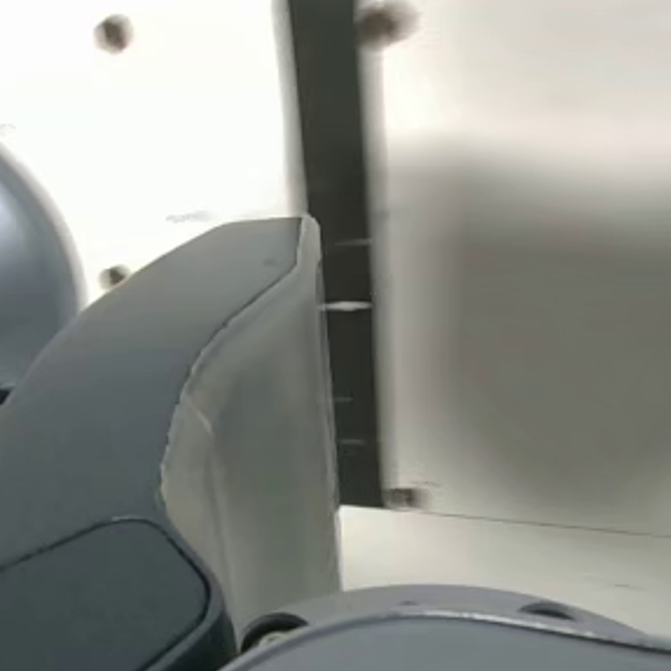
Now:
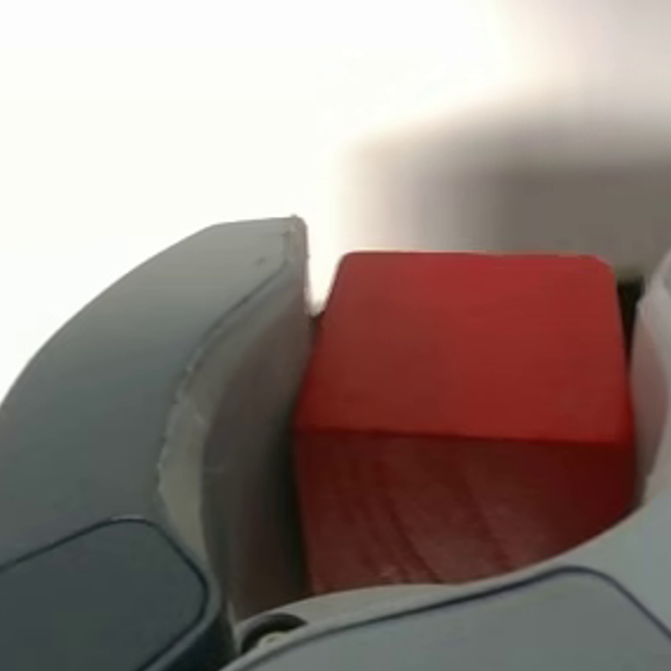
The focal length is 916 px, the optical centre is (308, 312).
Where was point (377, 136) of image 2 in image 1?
out of view
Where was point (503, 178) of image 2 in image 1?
out of view
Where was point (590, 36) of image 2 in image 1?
out of view
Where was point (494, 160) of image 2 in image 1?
out of view
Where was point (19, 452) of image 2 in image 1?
on the gripper
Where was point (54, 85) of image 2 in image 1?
out of view
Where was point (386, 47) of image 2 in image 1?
out of view
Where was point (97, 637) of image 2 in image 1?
on the gripper
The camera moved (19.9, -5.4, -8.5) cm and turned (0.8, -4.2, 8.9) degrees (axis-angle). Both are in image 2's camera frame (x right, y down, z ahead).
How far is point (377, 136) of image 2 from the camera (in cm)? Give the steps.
Same point in image 1: out of view, so can't triangulate
Depth by eye ~ 21.8 cm
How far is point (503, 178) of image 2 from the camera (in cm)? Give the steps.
Same point in image 1: out of view, so can't triangulate
Depth by eye ~ 21.7 cm
